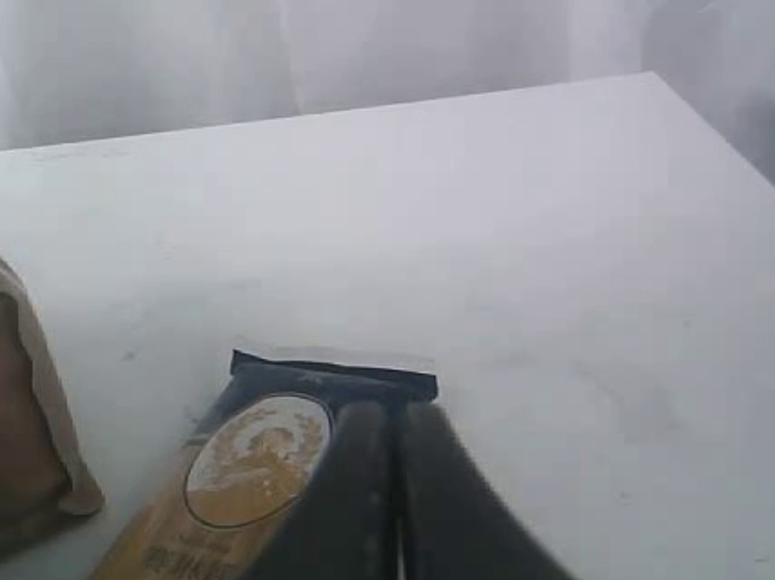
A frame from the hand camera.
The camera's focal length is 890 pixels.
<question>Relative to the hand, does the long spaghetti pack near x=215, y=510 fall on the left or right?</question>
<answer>Left for the long spaghetti pack near x=215, y=510.</answer>
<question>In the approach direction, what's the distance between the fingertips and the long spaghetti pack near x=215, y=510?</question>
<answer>It's 6.8 in.</answer>
